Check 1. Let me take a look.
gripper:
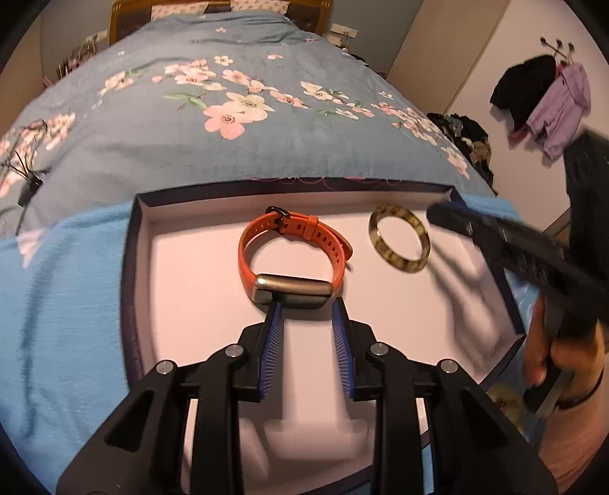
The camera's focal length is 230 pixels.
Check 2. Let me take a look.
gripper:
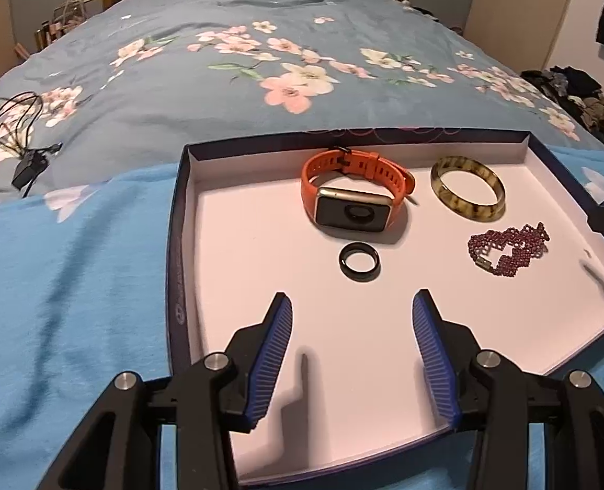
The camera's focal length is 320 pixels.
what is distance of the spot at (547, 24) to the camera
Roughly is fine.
1131 millimeters

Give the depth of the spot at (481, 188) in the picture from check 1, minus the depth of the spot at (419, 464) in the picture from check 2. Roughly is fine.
420 millimeters

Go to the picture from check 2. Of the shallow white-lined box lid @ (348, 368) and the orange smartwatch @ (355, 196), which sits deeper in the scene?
the orange smartwatch

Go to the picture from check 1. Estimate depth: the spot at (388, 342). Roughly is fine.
141 millimeters

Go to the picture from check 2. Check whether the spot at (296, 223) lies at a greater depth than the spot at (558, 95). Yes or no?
no

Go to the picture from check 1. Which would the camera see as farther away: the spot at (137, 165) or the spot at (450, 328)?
the spot at (137, 165)

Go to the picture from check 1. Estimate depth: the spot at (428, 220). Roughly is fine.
160 millimeters

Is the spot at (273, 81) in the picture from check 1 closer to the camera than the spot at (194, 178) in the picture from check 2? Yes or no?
no

